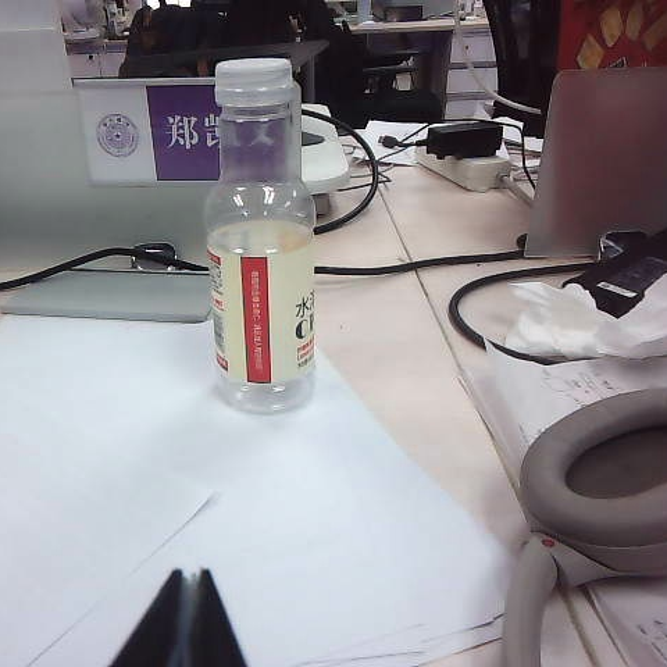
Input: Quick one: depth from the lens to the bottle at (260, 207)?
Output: Somewhere near 34 centimetres.
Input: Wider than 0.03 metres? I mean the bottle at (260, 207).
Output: yes
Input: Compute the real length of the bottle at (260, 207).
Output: Around 20 centimetres, longest side.
